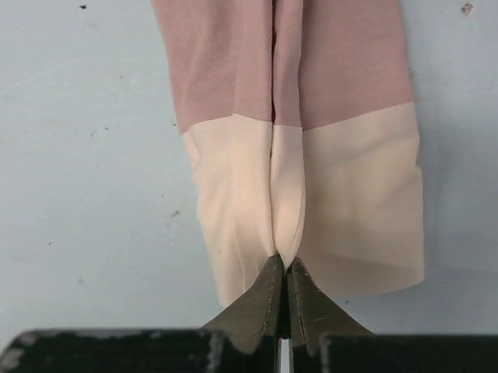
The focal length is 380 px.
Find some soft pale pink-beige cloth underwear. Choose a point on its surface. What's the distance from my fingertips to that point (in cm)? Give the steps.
Where the fingertips would meet: at (284, 265), depth ≈ 14.9 cm
Soft pale pink-beige cloth underwear: at (293, 95), depth ≈ 15.9 cm
Ahead = object depth − fingertip depth = 15.9 − 14.9 = 1.0 cm
Right of the fingertips ≈ 0.4 cm
Down from the fingertips ≈ -7.1 cm
Straight-line distance = √(ahead² + right² + down²) = √(1.0² + 0.4² + (-7.1)²) = 7.2 cm
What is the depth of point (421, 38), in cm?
14.4
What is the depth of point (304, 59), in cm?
15.8
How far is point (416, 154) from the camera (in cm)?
15.3
